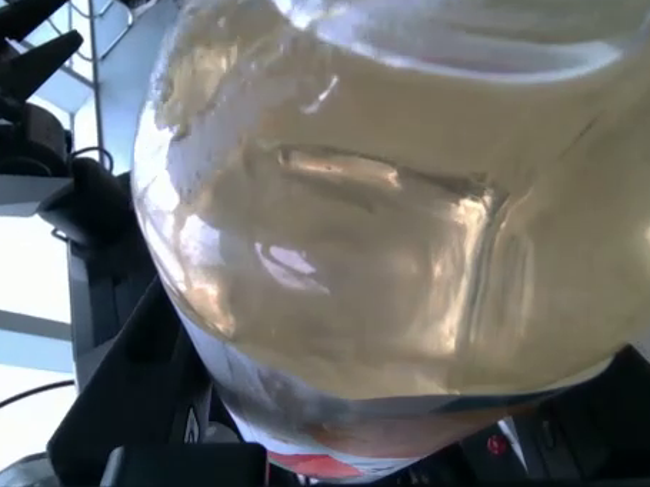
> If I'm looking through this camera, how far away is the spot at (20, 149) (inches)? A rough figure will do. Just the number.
16
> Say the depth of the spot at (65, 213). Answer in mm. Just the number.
474
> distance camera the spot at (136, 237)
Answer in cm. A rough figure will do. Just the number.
52
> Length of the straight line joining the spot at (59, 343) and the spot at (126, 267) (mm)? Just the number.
1546
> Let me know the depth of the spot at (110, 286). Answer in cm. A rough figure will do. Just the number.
50
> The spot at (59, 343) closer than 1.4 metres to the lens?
no
